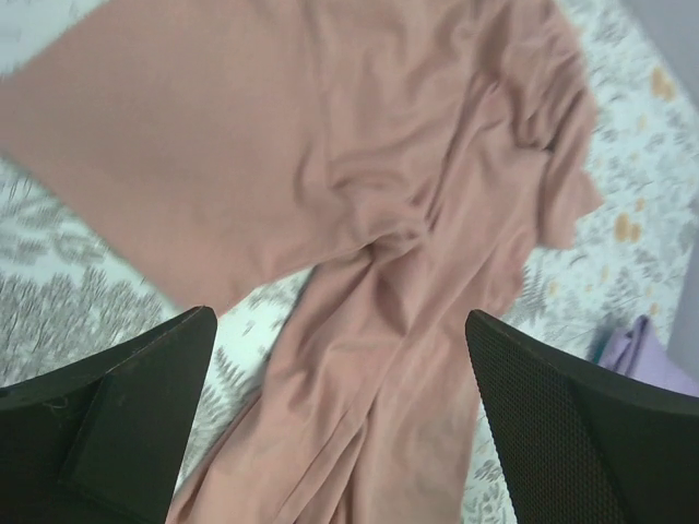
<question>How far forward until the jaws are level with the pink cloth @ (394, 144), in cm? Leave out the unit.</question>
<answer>20.5</answer>
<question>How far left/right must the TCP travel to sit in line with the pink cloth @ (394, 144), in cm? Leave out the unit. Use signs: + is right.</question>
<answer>4.2</answer>
